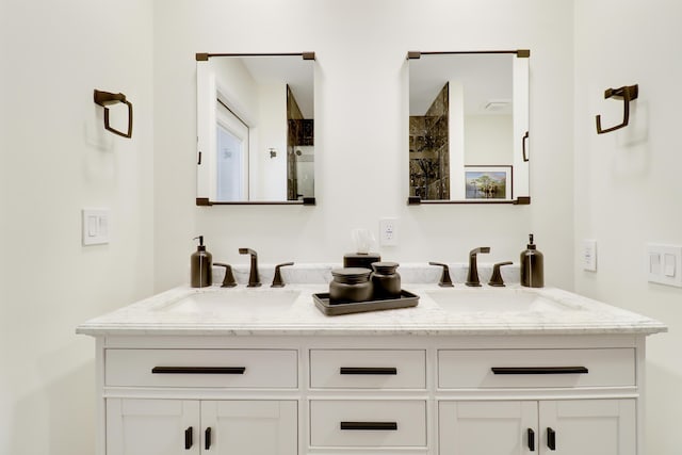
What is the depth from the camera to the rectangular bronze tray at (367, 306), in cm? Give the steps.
Edges: (314, 304), (418, 300)
Actual size parallel to the image plane ≈ 34.4 cm
Size in pixels = sqrt((418 - 314)^2 + (304 - 300)^2) = 104 px
Focal length ≈ 340 px
Distance = focal length * actual size / size in pixels = 340 * 34.4 / 104 = 112.5 cm
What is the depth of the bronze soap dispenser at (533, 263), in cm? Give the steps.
Edges: (531, 233), (532, 287)
Actual size parallel to the image plane ≈ 23.4 cm
Size in pixels = sqrt((532 - 531)^2 + (287 - 233)^2) = 54 px
Distance = focal length * actual size / size in pixels = 340 * 23.4 / 54 = 147.3 cm
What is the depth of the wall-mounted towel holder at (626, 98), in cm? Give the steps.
Edges: (637, 84), (597, 134)
Actual size parallel to the image plane ≈ 22.8 cm
Size in pixels = sqrt((637 - 597)^2 + (134 - 84)^2) = 64 px
Distance = focal length * actual size / size in pixels = 340 * 22.8 / 64 = 121.1 cm
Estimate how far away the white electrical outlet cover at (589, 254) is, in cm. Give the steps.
Edges: (590, 240), (590, 271)
Actual size parallel to the image plane ≈ 13.7 cm
Size in pixels = 271 - 240 = 31 px
Distance = focal length * actual size / size in pixels = 340 * 13.7 / 31 = 150.3 cm
